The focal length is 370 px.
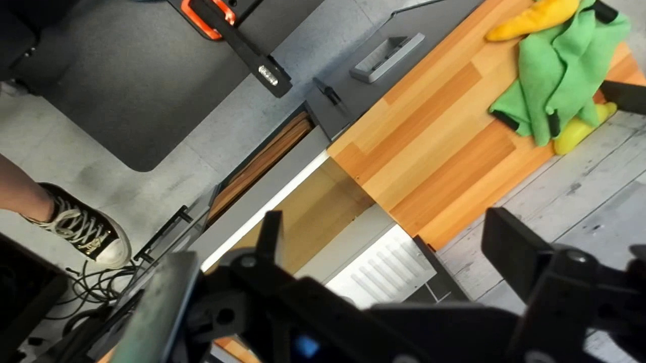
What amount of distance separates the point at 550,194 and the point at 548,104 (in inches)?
4.98

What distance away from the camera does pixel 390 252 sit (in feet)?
1.909

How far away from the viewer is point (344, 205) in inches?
25.94

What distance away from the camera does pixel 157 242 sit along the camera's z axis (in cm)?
93.1

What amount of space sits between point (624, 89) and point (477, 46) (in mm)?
211

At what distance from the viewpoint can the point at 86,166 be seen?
1.051m

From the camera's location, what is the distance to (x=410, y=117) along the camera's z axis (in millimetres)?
492

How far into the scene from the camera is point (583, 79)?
463mm

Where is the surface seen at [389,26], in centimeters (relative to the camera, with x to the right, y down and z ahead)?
(16.0, -37.3, 88.9)

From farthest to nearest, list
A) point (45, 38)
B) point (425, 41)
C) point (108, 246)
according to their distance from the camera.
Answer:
point (108, 246)
point (425, 41)
point (45, 38)

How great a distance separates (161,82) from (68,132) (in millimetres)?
871

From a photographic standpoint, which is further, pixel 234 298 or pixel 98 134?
pixel 98 134

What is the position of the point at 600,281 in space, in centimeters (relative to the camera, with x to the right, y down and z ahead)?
(8.1, 2.9, 10.8)

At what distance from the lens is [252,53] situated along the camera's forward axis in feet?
1.012

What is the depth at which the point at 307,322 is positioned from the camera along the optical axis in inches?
3.20

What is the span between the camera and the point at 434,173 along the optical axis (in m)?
0.527

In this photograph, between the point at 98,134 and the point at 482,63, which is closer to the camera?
the point at 98,134

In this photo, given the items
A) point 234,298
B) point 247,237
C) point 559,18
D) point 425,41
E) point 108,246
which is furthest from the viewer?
point 108,246

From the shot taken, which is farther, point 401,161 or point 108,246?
point 108,246

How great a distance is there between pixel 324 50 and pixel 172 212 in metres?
0.647

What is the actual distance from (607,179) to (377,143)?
28.7cm

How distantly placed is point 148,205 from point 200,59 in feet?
2.913

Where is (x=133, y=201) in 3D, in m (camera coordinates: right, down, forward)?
(-0.556, 0.058, 1.094)
